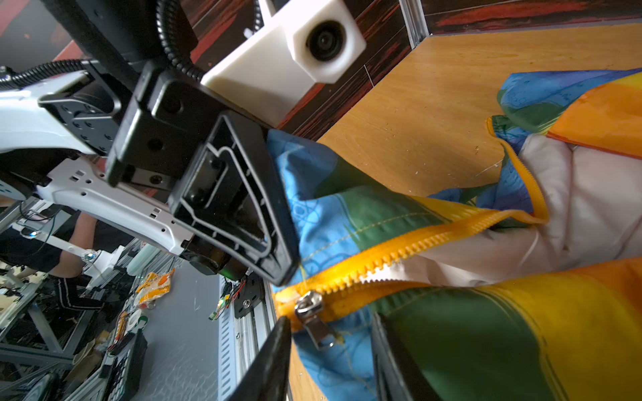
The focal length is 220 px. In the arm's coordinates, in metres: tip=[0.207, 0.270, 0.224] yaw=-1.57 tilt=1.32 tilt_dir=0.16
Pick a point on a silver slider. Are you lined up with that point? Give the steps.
Silver slider: at (308, 305)
Where the gripper would land if lowered straight down: (324, 326)
Offset right in the image ≈ 0.003 m
Offset up in the image ≈ 0.002 m
Image right, in the arm's axes = (cos(yaw), sin(yaw)) = (cos(-1.57), sin(-1.57)) = (0.001, -1.000)
Image up, in the arm's axes = (-sin(yaw), cos(yaw)) = (1.000, 0.001)
Move = offset right · image right + offset up · image up = 0.003 · (0.001, -1.000) + 0.002 · (1.000, 0.001) = (0.002, -0.003) m
Goal = tip + move = (0.207, 0.270) + (0.002, -0.003) = (0.209, 0.267) m
Length of the move = √(0.002² + (-0.003)²) = 0.004 m
Lined up (within 0.02 m)? 0.004 < 0.02, so yes
